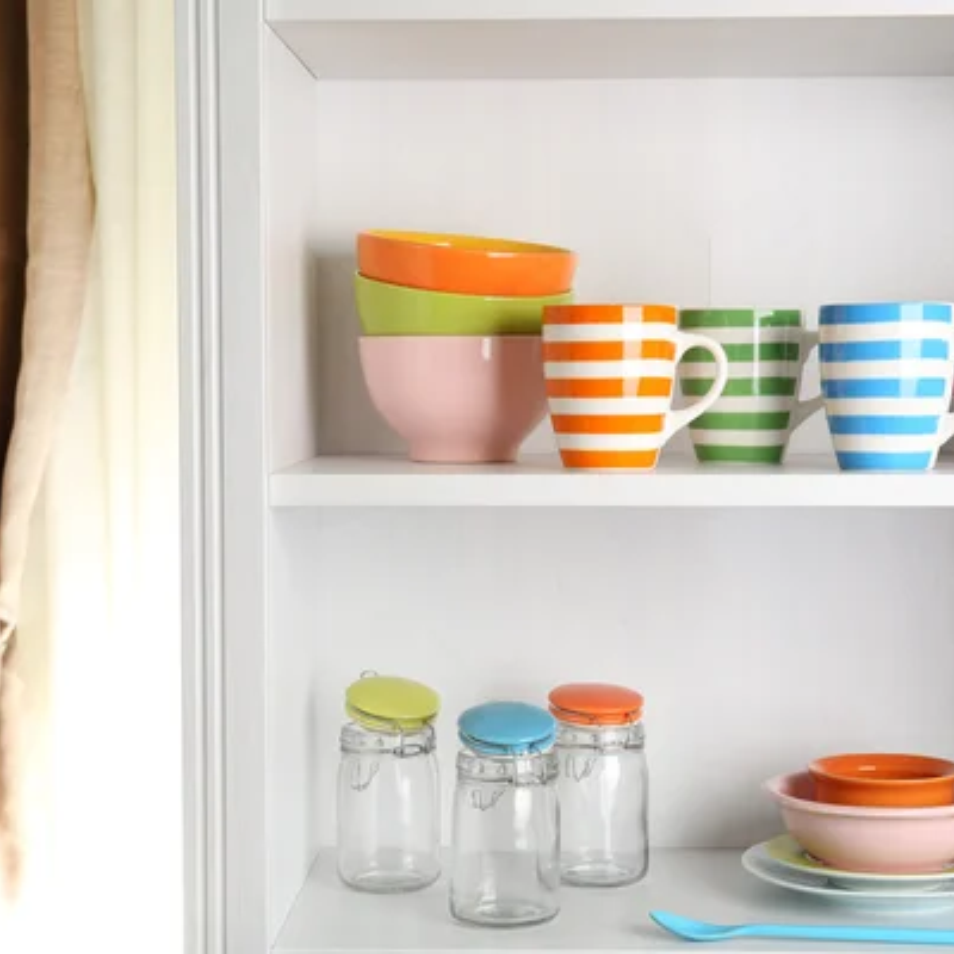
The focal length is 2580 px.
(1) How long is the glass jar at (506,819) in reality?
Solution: 0.16m
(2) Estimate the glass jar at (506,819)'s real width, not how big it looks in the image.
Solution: 0.07m
